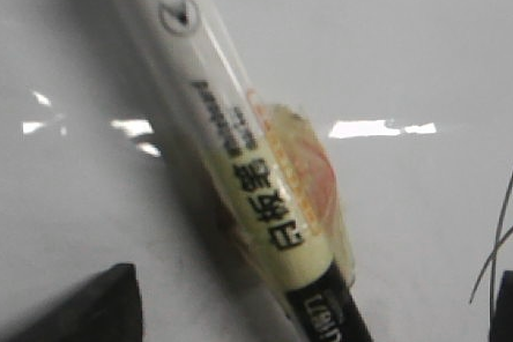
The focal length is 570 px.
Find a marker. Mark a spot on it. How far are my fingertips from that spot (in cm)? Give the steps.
Where the fingertips would meet: at (320, 307), depth ≈ 11.6 cm
Marker: at (171, 17), depth ≈ 10.3 cm
Forward = object depth − fingertip depth = 10.3 − 11.6 = -1.3 cm
Right of the fingertips ≈ -2.7 cm
Down from the fingertips ≈ -5.6 cm
Straight-line distance = √(forward² + right² + down²) = √((-1.3)² + (-2.7)² + (-5.6)²) = 6.4 cm
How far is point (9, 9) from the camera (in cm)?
10.9
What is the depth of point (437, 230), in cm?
17.0
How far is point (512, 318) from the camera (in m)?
0.10
